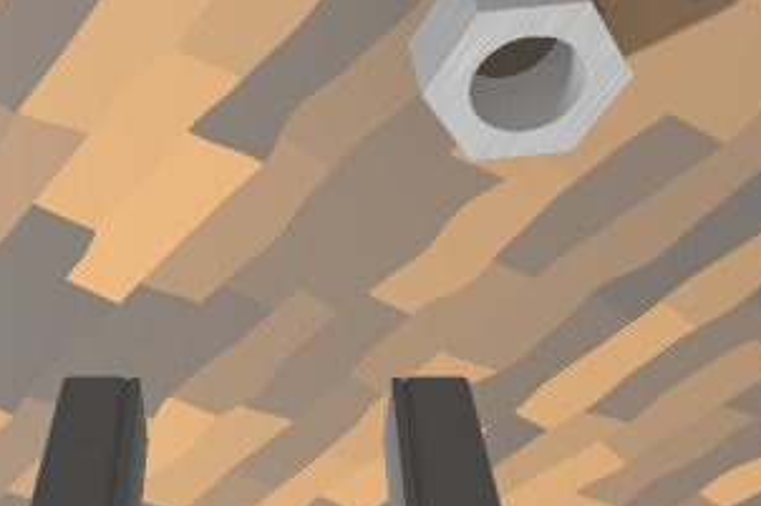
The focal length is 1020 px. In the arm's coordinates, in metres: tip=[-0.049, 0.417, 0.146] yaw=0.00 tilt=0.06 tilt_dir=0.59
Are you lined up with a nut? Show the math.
Nut: pixel (527, 96)
Where the gripper would land: (246, 76)
Offset right in the image ≈ 0.042 m
Offset up in the image ≈ 0.000 m
Image right, in the arm's axes = (cos(yaw), sin(yaw)) = (cos(0.00), sin(0.00)) = (1.000, 0.000)
Image up, in the arm's axes = (-sin(yaw), cos(yaw)) = (0.000, 1.000)
Move = offset right · image right + offset up · image up = 0.042 · (1.000, 0.000) + 0.000 · (0.000, 1.000) = (0.042, 0.000) m
New position = tip + move = (-0.049, 0.417) + (0.042, 0.000) = (-0.007, 0.417) m
Distance to move = √(0.042² + 0.000²) = 0.042 m
Lined up (within 0.02 m)? 0.042 ≥ 0.02, so no
